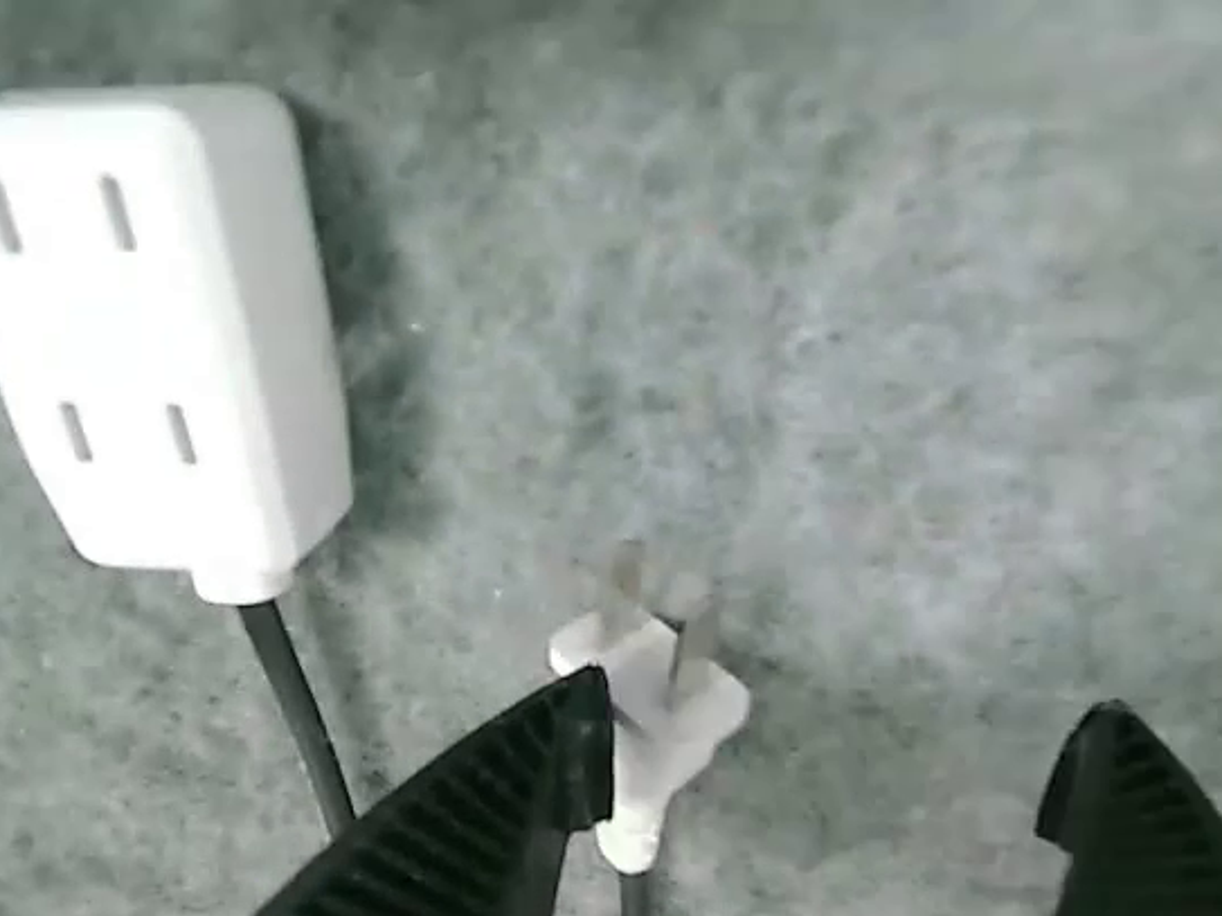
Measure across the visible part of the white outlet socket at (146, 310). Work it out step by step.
Actual span ≈ 5.6 cm
Edge pixels: (105, 90), (199, 589)
Span in the image = √((199 − 105)² + (589 − 90)²) = 508 px
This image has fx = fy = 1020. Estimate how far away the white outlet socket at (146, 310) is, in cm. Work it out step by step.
Distance from the camera = focal length × actual span ÷ span in the image = 1020 × 5.6 ÷ 508 = 11.2 cm
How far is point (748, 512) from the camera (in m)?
0.132
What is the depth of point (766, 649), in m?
0.143
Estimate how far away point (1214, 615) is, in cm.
13.3
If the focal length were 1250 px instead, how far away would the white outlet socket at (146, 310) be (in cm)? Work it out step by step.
Distance from the camera = focal length × actual span ÷ span in the image = 1250 × 5.6 ÷ 508 = 13.8 cm
